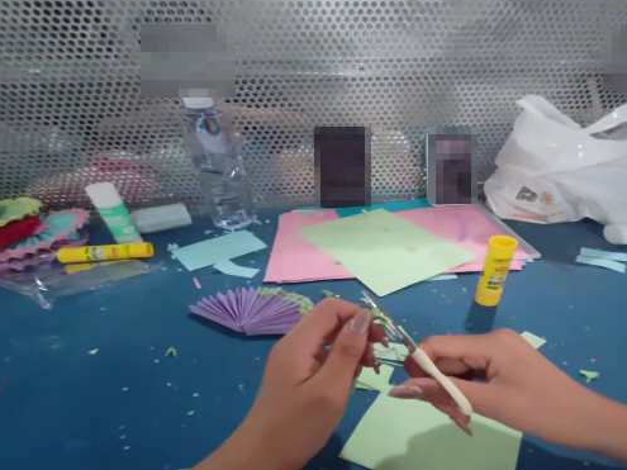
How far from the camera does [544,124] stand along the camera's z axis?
17.81 inches

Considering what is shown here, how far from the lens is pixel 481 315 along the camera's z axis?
14.83 inches

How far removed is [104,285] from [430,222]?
1.393 feet

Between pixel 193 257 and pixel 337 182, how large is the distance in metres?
0.270

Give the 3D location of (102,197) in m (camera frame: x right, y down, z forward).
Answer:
(-0.252, -0.060, 0.528)

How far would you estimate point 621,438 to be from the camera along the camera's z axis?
177 millimetres

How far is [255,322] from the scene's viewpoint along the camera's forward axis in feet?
1.252

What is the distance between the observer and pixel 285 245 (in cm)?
53.8

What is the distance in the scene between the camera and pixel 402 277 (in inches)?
17.44

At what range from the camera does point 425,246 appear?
0.497 meters

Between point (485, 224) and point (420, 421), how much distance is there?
379 millimetres

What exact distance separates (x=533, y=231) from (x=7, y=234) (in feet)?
2.283

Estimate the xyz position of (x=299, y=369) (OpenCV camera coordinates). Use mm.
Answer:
(-6, 95, 211)

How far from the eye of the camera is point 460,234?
522 mm

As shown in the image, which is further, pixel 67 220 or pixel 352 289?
pixel 67 220

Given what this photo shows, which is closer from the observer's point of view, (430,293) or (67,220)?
(430,293)

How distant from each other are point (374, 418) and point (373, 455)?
32mm

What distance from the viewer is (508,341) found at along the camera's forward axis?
210 millimetres

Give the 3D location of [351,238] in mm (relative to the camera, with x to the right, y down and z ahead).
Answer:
(54, 7, 536)

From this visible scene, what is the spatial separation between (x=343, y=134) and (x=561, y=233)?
0.373m
